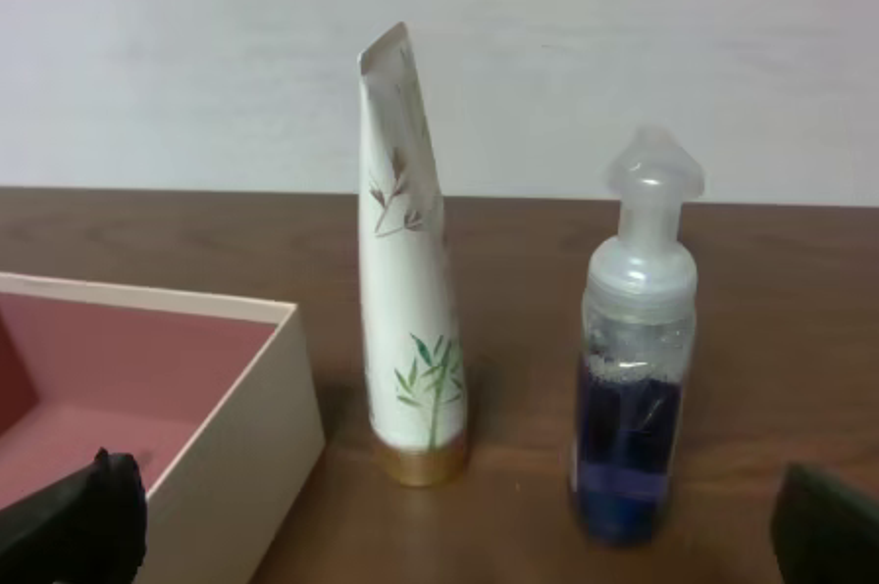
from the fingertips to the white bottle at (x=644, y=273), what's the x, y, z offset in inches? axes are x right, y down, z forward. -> (2.7, -1.4, 5.3)
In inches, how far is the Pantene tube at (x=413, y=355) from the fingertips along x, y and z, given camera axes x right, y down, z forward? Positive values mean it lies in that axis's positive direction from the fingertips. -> (-0.7, -0.1, 7.0)
